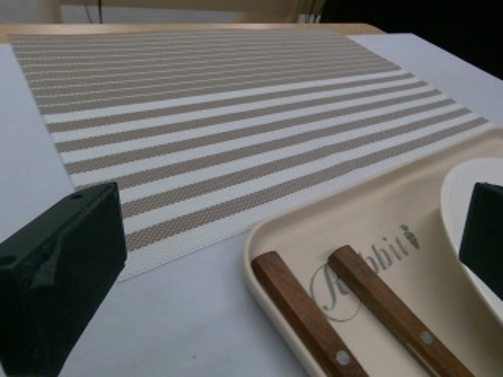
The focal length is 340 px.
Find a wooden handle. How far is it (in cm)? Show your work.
Position in the image: (299, 310)
Opposite edges: (293, 329), (319, 310)
Size in the image = √((319 − 293)² + (329 − 310)²) = 32 px
Physical size ≈ 1.6 cm
Distance = focal length × physical size ÷ size in the image = 340 × 1.6 ÷ 32 = 17.0 cm
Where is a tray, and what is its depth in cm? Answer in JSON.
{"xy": [379, 215], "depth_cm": 24.1}
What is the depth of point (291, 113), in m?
0.325
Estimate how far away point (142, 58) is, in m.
0.342
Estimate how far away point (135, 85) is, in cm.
30.2
